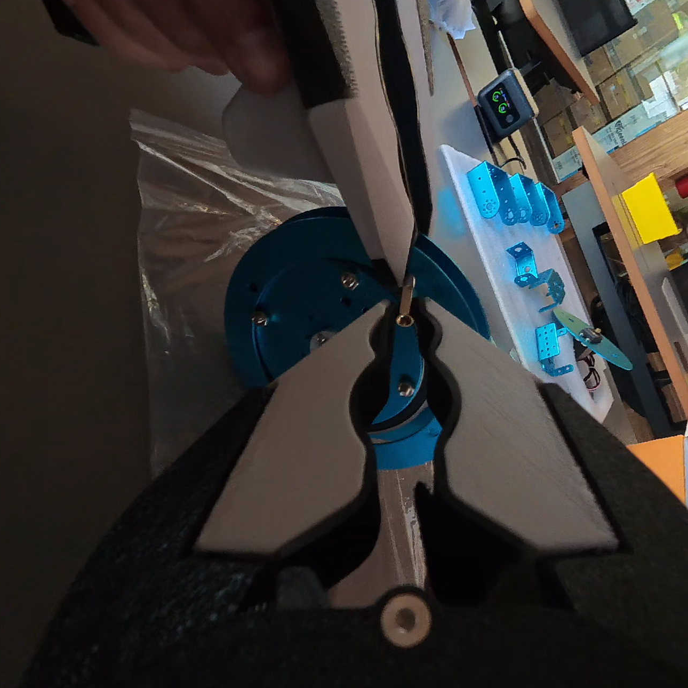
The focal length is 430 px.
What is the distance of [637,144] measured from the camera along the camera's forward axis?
2118 mm

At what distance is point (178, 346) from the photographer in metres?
0.21

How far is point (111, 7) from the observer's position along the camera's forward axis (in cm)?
15.2

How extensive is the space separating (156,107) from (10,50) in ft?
0.19

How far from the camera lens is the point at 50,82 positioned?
216 mm

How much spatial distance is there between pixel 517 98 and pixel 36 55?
57.6cm

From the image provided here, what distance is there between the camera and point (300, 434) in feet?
0.28

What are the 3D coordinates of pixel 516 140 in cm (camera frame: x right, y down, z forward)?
(29.7, -34.5, 69.3)

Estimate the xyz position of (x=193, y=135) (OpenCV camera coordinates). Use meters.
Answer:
(-0.080, -0.116, 0.258)

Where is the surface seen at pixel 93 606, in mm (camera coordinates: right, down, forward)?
(-32, 35, 63)

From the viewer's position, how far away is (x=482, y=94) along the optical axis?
0.60 m

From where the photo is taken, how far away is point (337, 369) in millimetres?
101

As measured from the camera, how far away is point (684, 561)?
54 mm

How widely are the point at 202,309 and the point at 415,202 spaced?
0.395 ft

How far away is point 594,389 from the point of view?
19.88 inches

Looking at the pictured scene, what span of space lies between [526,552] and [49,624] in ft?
0.53

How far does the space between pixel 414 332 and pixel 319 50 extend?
0.10 metres
